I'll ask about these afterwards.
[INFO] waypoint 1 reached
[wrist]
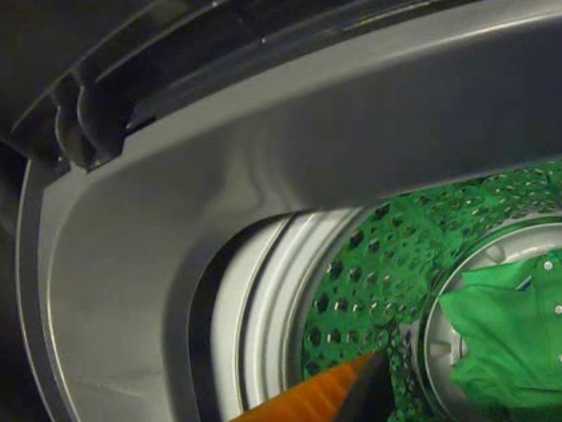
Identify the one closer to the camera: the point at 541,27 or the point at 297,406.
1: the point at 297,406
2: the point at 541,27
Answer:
2
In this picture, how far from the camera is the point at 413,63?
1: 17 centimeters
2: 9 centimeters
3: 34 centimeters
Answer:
2
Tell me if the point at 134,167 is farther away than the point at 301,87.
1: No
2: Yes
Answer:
2
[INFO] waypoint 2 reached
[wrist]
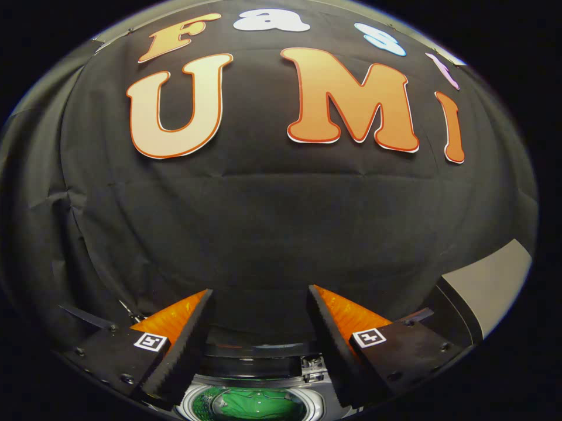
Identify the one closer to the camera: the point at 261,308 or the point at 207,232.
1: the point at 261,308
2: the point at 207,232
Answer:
2
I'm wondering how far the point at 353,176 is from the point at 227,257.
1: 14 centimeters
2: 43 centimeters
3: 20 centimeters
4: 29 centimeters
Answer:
2
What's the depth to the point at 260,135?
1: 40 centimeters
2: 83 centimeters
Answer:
1
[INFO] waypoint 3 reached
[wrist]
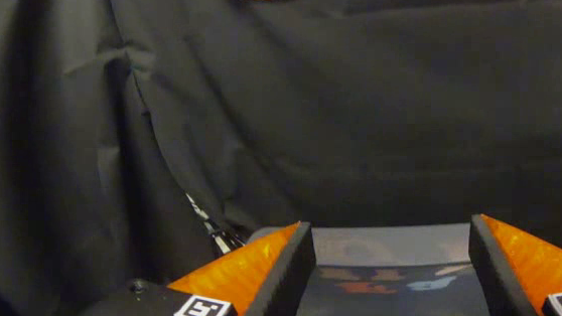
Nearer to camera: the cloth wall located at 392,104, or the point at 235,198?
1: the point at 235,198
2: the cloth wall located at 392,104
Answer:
2
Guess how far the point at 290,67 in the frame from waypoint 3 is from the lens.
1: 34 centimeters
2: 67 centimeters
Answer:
2
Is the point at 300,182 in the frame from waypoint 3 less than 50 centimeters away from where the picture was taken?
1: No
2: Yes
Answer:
1
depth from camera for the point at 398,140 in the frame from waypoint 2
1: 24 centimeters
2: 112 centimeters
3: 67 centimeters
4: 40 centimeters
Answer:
4
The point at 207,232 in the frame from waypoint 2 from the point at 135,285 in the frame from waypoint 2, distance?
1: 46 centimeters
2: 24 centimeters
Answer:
1
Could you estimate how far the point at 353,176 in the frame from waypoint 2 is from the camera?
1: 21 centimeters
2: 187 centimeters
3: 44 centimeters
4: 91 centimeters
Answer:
3
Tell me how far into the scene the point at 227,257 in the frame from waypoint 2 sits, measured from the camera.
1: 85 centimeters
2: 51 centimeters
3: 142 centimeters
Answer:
2
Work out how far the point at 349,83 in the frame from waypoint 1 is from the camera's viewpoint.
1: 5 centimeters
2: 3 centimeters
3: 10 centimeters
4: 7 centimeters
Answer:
3
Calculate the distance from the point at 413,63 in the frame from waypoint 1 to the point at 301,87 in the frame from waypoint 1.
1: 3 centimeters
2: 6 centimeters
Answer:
1
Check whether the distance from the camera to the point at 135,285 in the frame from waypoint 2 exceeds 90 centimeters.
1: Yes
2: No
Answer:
2
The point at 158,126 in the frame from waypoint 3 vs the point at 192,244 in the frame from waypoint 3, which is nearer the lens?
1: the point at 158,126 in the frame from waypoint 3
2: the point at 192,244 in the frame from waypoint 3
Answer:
1
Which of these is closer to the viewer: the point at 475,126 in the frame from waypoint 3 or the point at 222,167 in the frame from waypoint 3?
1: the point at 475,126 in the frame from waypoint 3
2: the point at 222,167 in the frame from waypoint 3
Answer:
1
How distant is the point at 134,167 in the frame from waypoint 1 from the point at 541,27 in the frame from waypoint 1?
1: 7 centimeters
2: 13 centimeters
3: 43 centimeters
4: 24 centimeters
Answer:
2
